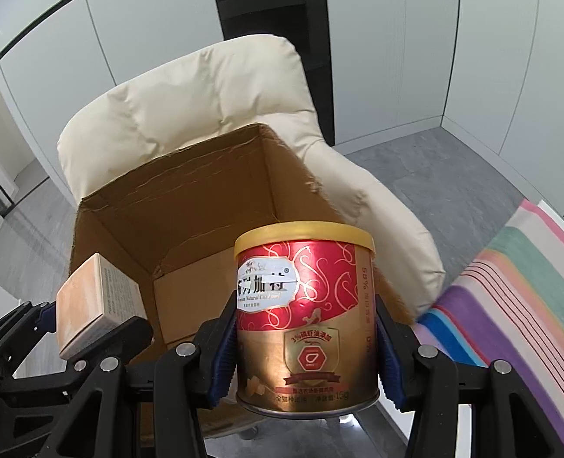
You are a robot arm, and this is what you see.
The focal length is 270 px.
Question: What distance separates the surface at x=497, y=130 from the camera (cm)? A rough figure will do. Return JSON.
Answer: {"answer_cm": 93}

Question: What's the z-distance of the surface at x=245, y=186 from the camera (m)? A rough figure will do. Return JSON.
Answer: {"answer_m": 0.40}

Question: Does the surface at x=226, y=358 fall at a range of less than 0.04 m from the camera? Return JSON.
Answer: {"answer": false}

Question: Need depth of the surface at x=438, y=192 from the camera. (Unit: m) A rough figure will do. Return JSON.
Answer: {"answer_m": 1.01}

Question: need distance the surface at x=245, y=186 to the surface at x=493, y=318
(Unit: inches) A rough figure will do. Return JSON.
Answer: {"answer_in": 17}

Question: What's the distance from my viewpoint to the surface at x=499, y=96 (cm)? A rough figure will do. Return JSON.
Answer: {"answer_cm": 82}

